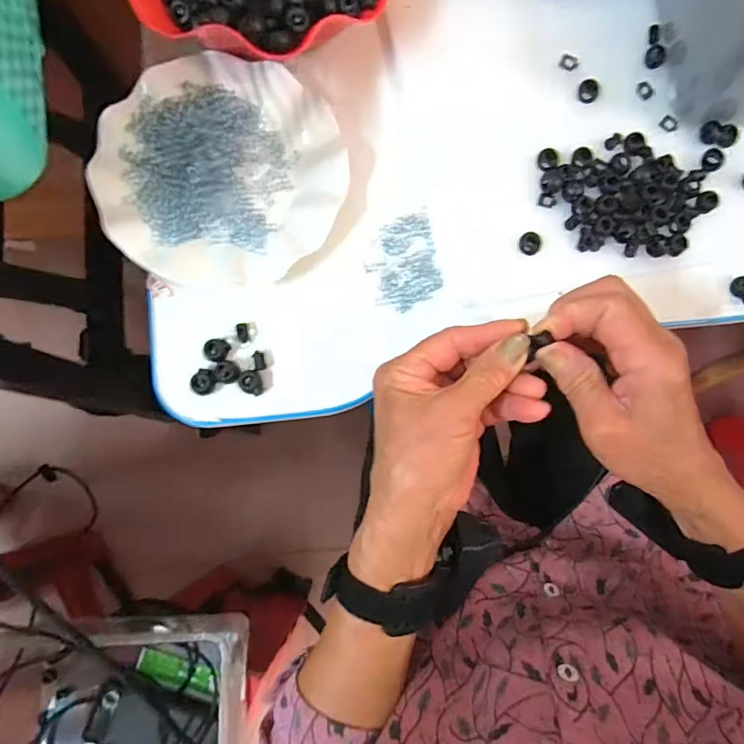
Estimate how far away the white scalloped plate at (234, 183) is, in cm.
38.1
